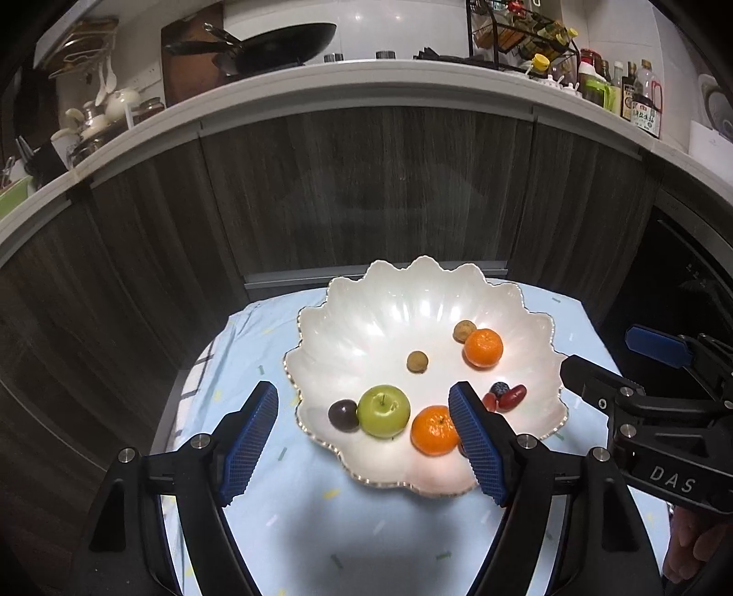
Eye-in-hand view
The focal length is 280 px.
### Along the viewing direction, how far away is the surface at (x=323, y=466) in cm? Reply in plain English.
Estimated at 23.6 cm.

### The light blue cloth seen at (x=321, y=526) is how far from the camera in cm? Reply in plain English.
It's roughly 19.2 cm from the lens.

### Am I right that the white scalloped bowl seen at (x=411, y=298) is closer to the camera than the blueberry seen at (x=500, y=389), or not? (Y/N)
N

